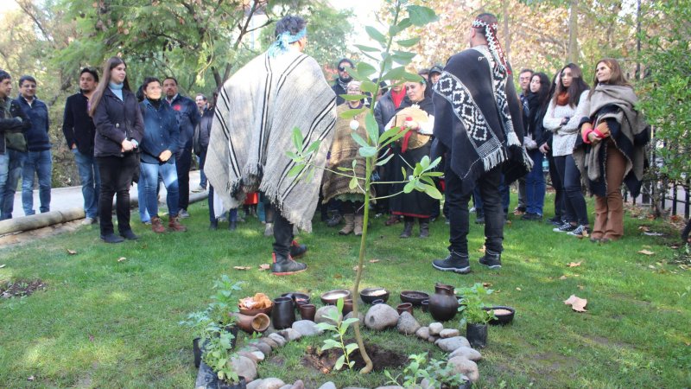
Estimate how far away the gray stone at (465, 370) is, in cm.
246.3
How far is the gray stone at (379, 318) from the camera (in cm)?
311.7
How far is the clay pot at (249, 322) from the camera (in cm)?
307.6
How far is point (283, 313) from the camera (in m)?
3.172
